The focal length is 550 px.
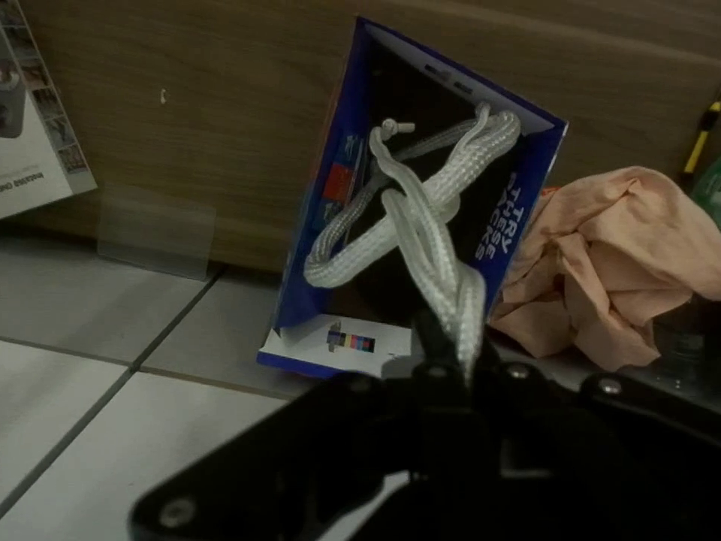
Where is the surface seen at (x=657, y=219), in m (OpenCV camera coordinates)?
(0.290, -0.050, 0.546)

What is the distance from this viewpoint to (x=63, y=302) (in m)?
0.524

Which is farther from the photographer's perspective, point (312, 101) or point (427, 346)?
point (312, 101)

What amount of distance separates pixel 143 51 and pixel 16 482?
0.468 metres

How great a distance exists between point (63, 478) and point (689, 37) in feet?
2.289

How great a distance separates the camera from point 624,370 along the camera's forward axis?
2.109ft

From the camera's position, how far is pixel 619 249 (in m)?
0.552

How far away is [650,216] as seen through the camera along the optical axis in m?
0.551

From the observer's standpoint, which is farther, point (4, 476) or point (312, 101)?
point (312, 101)

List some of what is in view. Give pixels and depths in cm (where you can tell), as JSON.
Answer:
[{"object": "wood-grained tabletop", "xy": [186, 68], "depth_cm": 60.4}, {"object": "white string", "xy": [435, 191]}, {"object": "peach cloth", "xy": [614, 263], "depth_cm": 56.4}]

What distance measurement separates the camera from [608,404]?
0.382 ft

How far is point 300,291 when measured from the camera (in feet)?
1.468

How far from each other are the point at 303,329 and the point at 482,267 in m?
0.160

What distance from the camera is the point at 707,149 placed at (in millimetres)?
625

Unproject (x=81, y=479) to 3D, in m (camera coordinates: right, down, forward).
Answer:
(-0.161, 0.120, 0.313)

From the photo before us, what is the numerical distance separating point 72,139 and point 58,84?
0.202 feet

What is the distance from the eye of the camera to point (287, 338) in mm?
456

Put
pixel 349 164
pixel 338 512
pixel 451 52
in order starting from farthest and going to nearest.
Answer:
pixel 451 52, pixel 349 164, pixel 338 512
